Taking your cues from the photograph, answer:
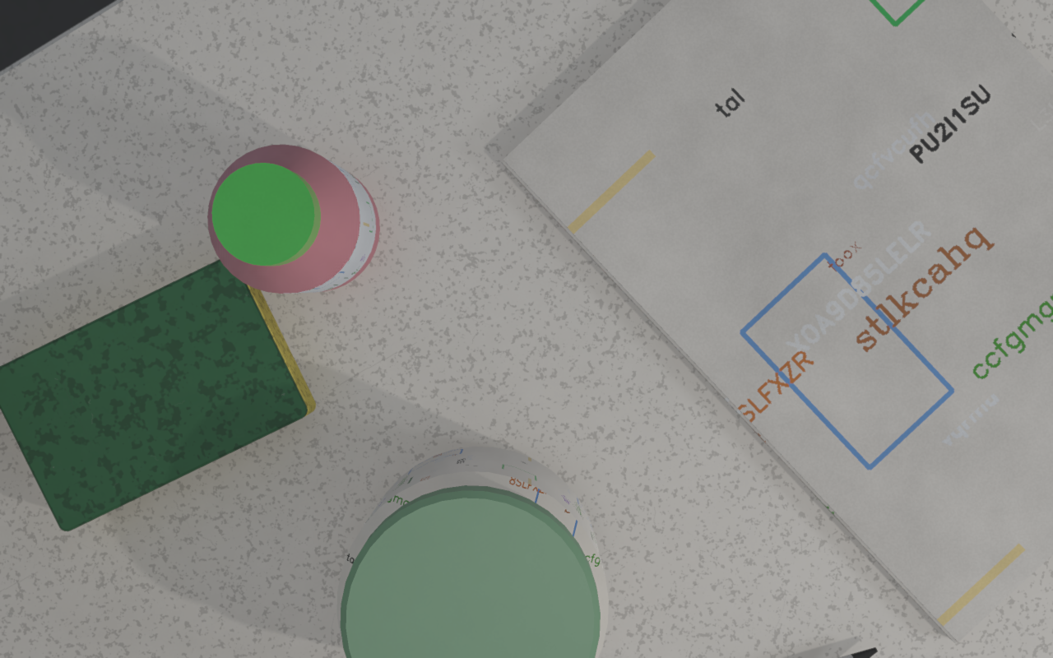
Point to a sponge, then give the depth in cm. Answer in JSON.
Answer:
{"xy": [150, 393], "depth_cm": 50.3}

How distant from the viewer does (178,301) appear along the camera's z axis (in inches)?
19.78

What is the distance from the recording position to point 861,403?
0.521 m

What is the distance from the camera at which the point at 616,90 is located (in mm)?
518

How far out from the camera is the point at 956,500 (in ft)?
1.713

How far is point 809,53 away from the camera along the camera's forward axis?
51.7 centimetres

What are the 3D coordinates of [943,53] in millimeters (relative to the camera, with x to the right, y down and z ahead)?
(148, -98, 517)

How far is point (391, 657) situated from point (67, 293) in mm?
192

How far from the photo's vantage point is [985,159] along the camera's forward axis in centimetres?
51.8

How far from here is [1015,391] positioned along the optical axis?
20.50 inches

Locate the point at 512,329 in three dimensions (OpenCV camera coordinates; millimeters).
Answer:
(-5, 0, 530)

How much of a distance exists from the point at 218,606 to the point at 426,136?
7.40 inches

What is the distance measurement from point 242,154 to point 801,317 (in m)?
0.210

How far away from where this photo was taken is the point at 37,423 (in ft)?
1.653

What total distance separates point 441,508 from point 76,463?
147 millimetres
